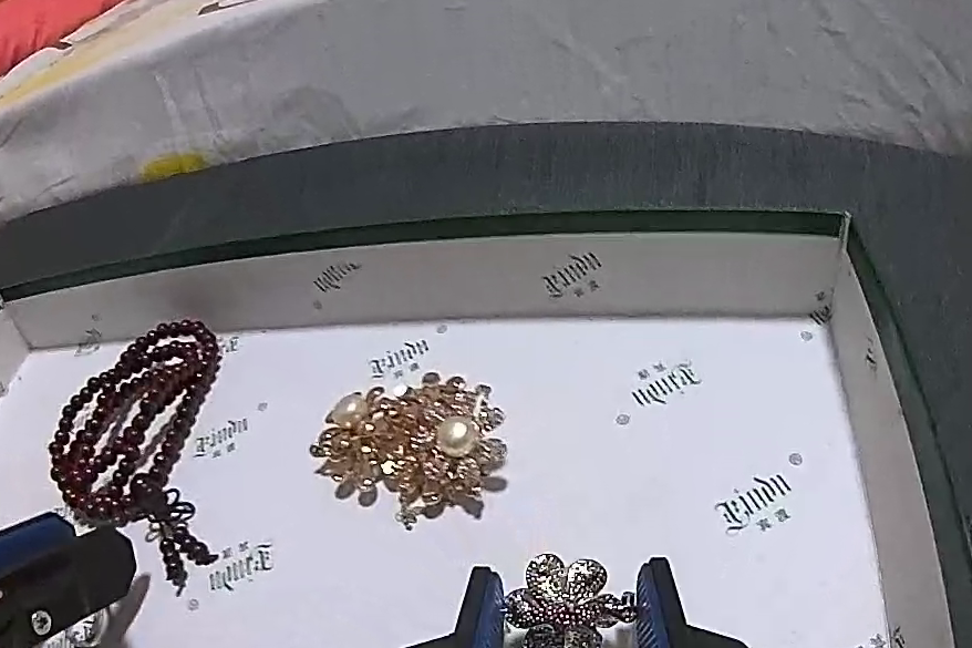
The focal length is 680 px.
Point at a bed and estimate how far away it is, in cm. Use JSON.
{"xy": [673, 10], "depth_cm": 29.0}
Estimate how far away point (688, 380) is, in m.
0.173
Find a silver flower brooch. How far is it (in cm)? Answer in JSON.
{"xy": [568, 605], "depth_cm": 12.7}
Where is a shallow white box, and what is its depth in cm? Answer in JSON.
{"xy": [861, 387], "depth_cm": 15.2}
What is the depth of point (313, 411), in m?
0.181
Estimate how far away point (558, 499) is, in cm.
15.4
